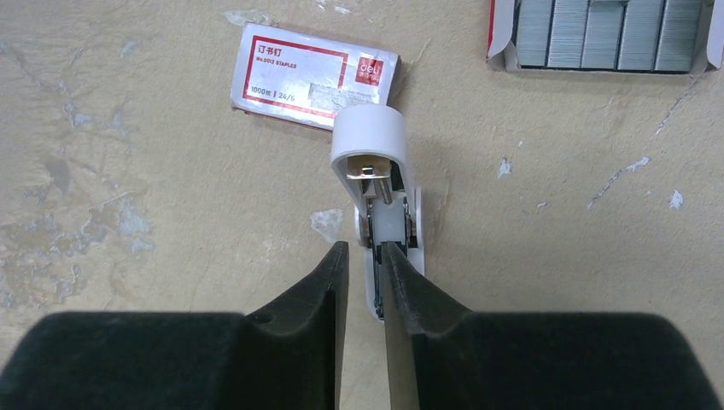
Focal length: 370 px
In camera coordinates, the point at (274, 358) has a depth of 4.6 cm.
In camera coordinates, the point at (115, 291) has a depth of 20.7 cm.
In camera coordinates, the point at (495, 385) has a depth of 3.1 cm.
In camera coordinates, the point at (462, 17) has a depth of 15.7 cm.
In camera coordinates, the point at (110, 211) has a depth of 20.0 cm.
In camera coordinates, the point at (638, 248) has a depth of 15.9 cm.
